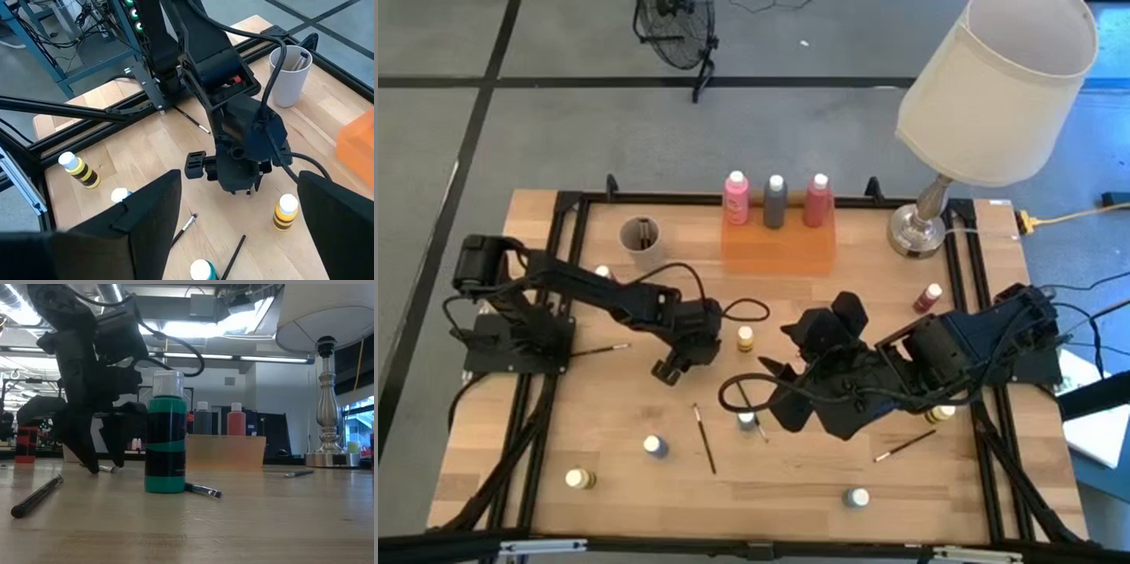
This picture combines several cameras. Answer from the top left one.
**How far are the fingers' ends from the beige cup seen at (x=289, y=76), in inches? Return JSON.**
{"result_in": 17.4}

